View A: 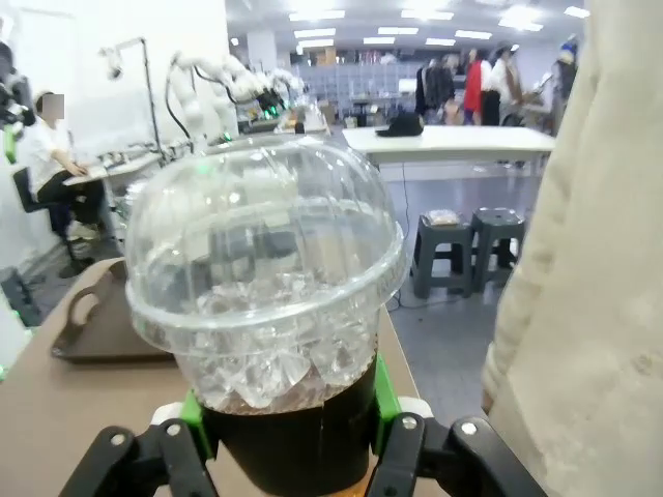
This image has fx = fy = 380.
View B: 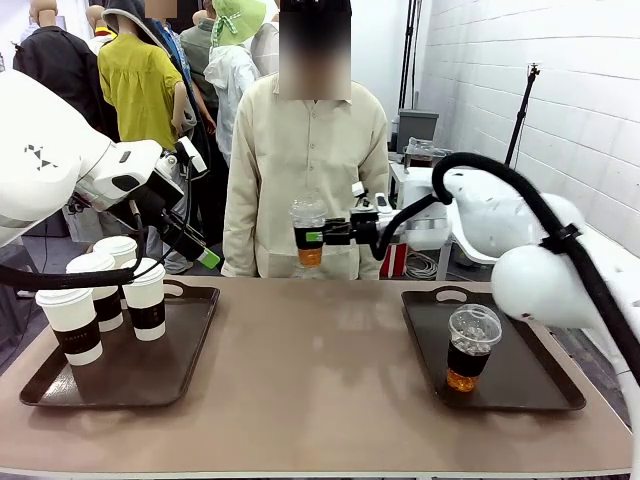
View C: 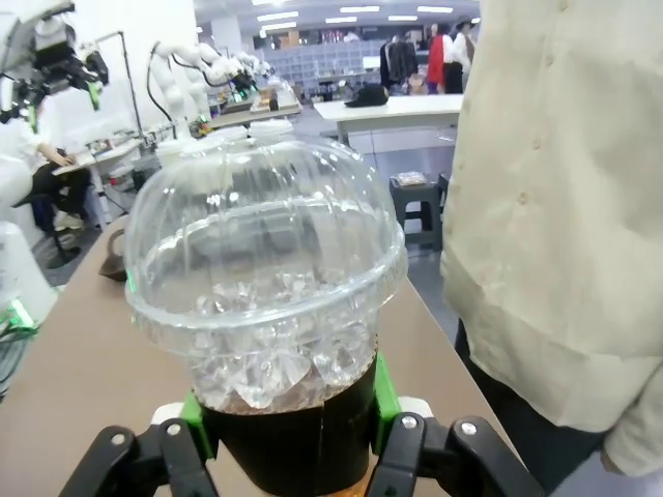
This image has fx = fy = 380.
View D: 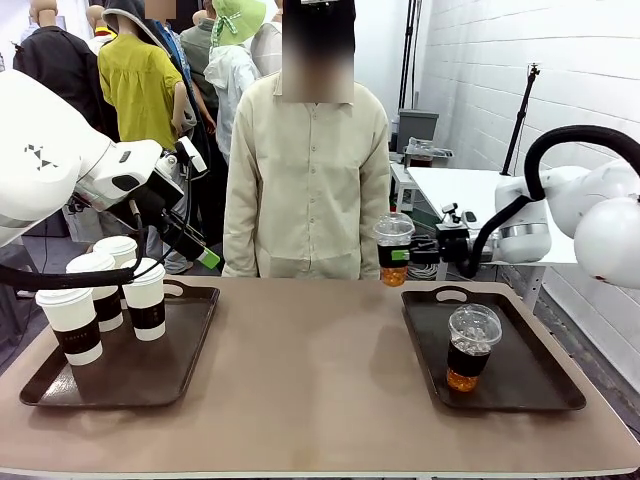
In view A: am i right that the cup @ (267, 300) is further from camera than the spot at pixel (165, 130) no
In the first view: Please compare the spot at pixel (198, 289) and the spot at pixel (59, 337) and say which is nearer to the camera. spot at pixel (198, 289)
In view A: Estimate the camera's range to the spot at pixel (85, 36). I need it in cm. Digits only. 197.1
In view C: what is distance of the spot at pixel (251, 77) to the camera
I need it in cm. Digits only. 238.1
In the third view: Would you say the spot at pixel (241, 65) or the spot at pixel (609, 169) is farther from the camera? spot at pixel (241, 65)
